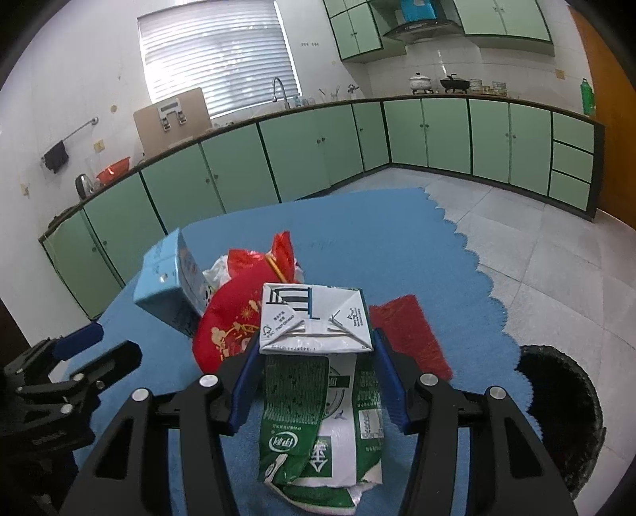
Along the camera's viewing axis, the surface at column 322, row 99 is 215 cm out.
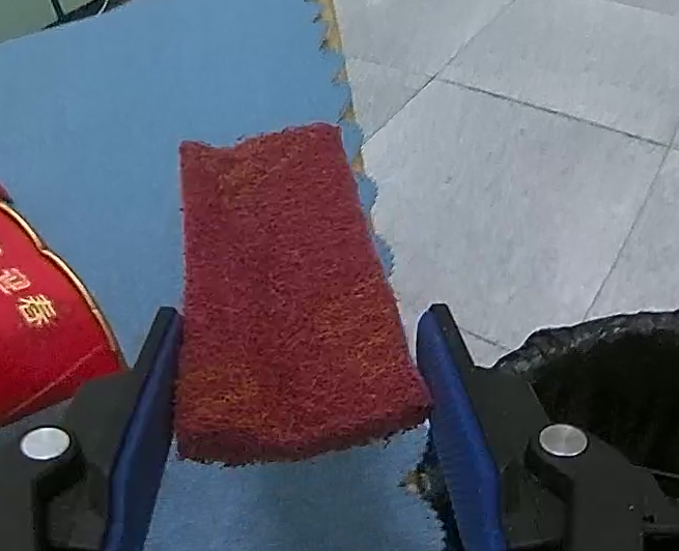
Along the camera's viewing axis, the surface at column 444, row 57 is 125 cm out.
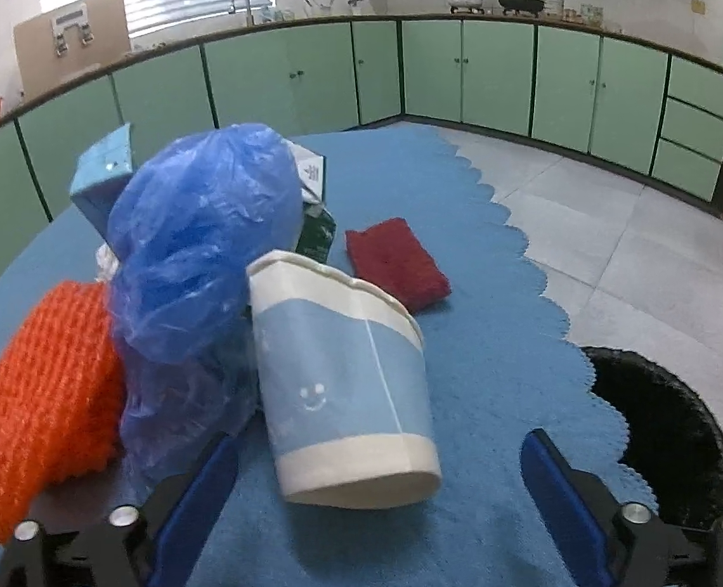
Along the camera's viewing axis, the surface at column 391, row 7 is 256 cm out.
